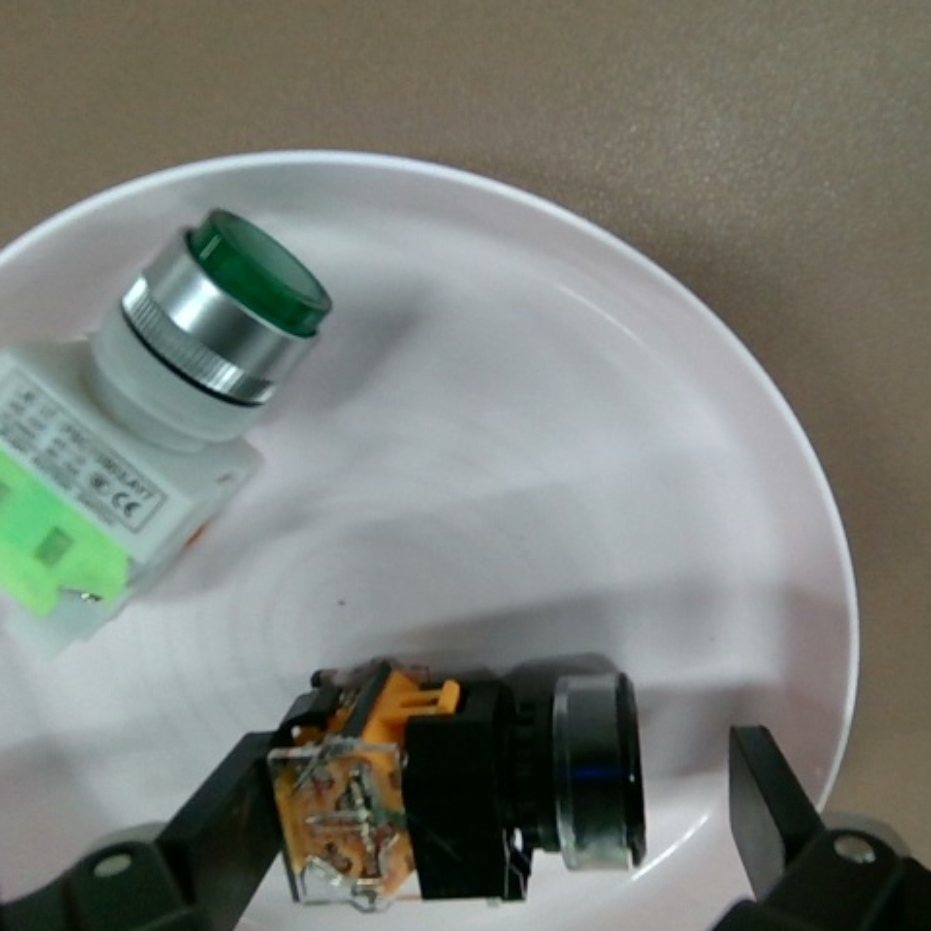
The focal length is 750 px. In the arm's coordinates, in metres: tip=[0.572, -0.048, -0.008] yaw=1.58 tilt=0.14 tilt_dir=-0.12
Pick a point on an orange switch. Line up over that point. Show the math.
Orange switch: at (454, 786)
Spot straight below the gripper: (507, 741)
Offset right in the image ≈ -0.007 m
Offset up in the image ≈ 0.011 m (as if seen from straight overhead; perspective puts the point's pixel below the landing spot)
Image right, in the arm's axes = (cos(yaw), sin(yaw)) = (cos(1.58), sin(1.58)) = (-0.009, 1.000)
Image up, in the arm's axes = (-sin(yaw), cos(yaw)) = (-1.000, -0.009)
Move = offset right × image right + offset up × image up = -0.007 × (-0.009, 1.000) + 0.011 × (-1.000, -0.009) = (-0.011, -0.007) m
New position = tip + move = (0.572, -0.048) + (-0.011, -0.007) = (0.561, -0.055) m
Length of the move = √((-0.011)² + (-0.007)²) = 0.013 m
Already lined up (within 0.02 m)? 0.013 < 0.02, so yes
